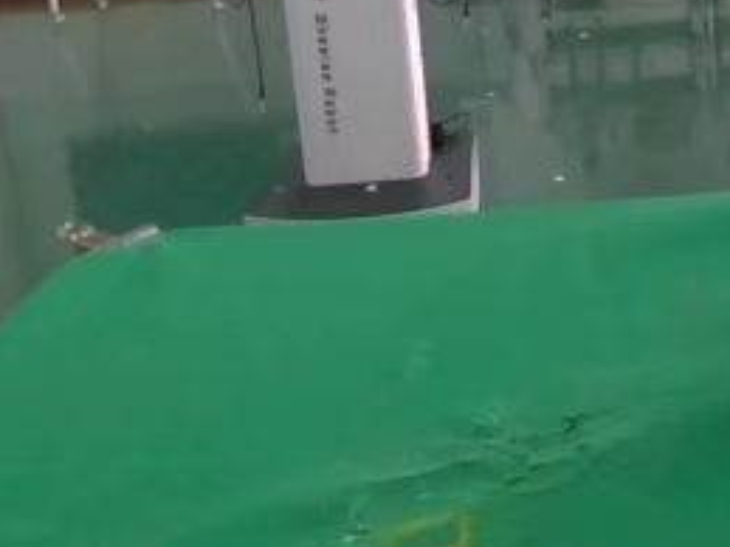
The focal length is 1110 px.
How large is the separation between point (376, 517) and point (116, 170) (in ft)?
11.699

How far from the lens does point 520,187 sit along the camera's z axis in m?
3.209

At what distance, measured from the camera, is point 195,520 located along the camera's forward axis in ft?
1.870

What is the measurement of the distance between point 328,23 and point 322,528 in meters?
2.341

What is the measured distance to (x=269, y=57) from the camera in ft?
16.993

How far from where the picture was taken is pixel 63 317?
80.5 centimetres

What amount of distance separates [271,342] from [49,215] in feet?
10.018

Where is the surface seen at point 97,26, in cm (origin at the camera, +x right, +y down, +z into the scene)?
(-146.1, -135.8, 613.1)

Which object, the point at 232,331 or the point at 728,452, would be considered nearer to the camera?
the point at 728,452

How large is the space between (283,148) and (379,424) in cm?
345.3

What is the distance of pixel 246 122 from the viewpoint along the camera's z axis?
4.353 m

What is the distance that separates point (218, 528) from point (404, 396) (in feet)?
0.457

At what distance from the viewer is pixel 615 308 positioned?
716 millimetres

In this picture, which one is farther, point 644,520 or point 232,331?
point 232,331

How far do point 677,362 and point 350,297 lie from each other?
0.238 metres

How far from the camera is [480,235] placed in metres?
0.847

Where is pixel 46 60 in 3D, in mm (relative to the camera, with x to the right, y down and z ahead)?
(-1569, -1061, 5580)

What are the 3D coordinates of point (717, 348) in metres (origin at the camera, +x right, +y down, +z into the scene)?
(0.211, 0.045, 0.653)

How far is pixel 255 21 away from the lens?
5.806 m

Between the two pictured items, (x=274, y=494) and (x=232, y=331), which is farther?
(x=232, y=331)

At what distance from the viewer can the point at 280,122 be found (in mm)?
4319
